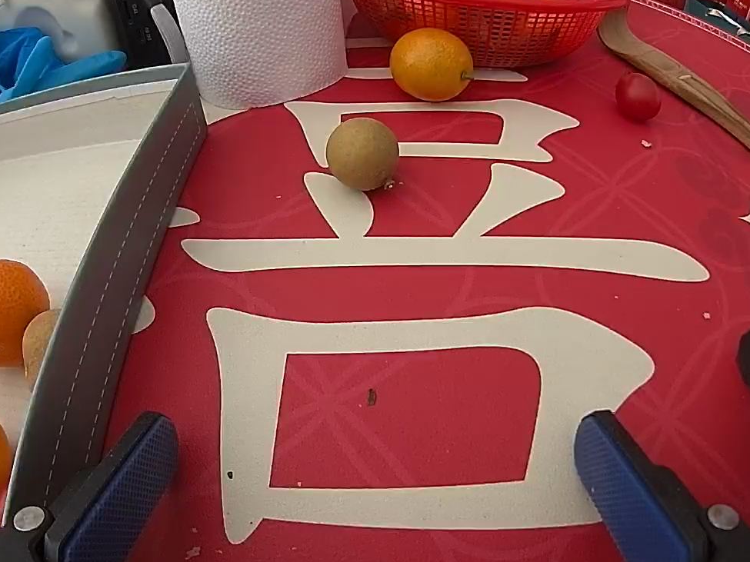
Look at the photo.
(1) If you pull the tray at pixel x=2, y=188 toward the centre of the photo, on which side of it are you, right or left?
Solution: right
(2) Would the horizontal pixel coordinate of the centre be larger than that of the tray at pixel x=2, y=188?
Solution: yes
